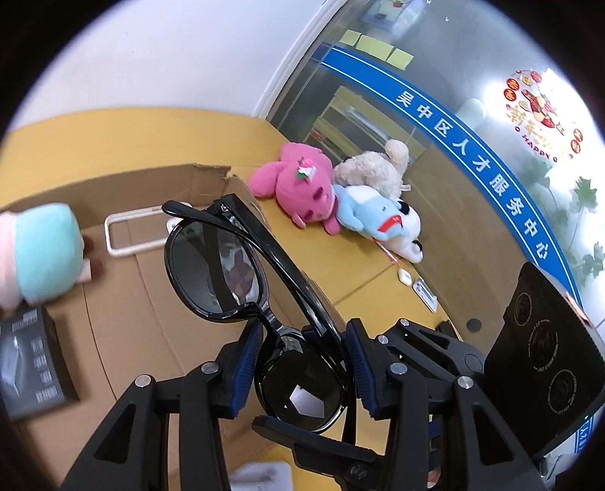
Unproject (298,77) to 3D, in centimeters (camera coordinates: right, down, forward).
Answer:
(-2.2, -73.2, 71.3)

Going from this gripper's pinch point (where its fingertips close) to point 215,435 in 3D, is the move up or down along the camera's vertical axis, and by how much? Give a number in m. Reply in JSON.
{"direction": "down", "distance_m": 0.017}

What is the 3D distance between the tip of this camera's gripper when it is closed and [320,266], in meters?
0.319

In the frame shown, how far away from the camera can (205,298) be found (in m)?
0.098

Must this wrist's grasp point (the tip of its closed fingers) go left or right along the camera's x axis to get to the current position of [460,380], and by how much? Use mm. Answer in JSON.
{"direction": "right", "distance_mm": 59}

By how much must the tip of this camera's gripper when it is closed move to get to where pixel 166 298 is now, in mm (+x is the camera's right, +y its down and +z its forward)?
(-167, 11, 117)

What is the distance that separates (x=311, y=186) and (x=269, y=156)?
288mm

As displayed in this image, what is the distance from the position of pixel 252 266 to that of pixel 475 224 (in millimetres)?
676

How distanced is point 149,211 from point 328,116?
735 mm

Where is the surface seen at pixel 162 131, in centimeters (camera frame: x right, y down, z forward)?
(-36.7, -33.8, 45.1)

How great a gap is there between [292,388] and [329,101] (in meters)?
0.920

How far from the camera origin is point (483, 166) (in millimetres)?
462

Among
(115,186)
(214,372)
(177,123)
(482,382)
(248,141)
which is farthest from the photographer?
(248,141)

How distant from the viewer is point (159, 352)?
205mm

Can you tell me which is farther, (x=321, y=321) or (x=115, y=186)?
(x=115, y=186)

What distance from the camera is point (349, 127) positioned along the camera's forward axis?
0.718 meters

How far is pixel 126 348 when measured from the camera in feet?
0.605

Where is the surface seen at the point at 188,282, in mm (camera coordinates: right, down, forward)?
(-51, 10, 95)

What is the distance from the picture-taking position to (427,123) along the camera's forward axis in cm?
53.4

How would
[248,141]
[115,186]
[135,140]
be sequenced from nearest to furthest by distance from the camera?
[115,186]
[135,140]
[248,141]

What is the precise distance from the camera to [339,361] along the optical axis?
0.348 feet

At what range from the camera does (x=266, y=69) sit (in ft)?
2.103

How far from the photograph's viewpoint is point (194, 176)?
317mm

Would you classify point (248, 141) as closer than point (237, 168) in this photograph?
No

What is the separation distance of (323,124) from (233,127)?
13.41 inches

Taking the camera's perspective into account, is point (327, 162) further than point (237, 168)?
Yes

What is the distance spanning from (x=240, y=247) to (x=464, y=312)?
0.760 meters
